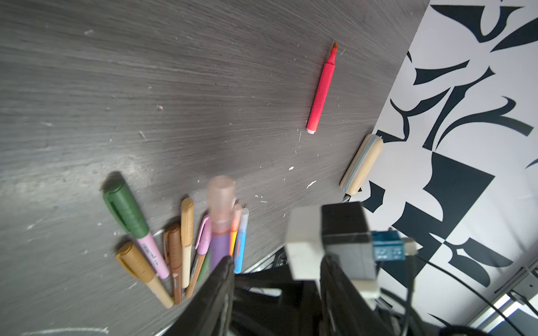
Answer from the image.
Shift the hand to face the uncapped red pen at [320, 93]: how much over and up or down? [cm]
right 6.9 centimetres, up 4.6 centimetres
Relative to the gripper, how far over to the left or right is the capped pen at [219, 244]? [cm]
left 7.4 centimetres
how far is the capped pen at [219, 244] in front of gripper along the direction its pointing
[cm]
~11.8 centimetres
